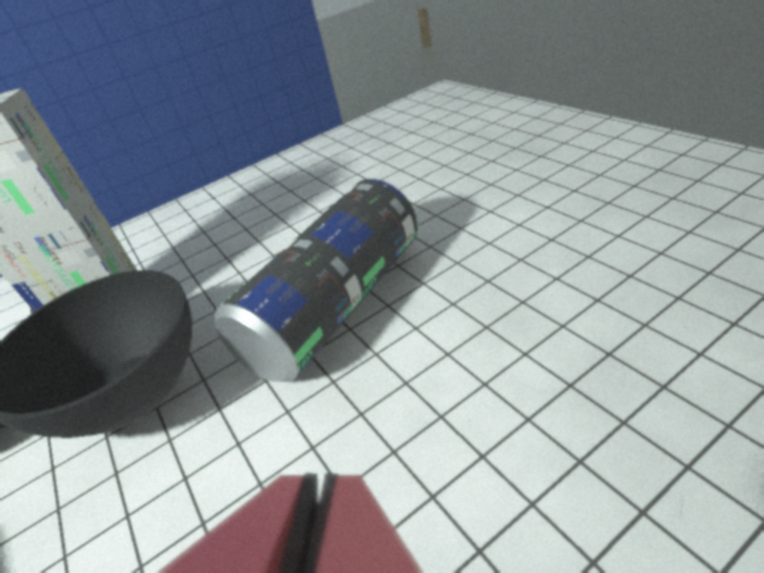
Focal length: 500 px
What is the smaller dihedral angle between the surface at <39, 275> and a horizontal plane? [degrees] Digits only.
90
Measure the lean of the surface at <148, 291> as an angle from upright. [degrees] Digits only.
15
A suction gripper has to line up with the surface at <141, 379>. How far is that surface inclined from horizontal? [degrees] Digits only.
82
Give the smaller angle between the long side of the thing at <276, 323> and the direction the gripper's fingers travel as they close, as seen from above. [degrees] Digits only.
58
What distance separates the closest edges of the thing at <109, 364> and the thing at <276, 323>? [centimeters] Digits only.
1.3
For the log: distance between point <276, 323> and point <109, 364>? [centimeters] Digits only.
12.9
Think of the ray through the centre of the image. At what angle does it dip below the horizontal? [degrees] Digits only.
38
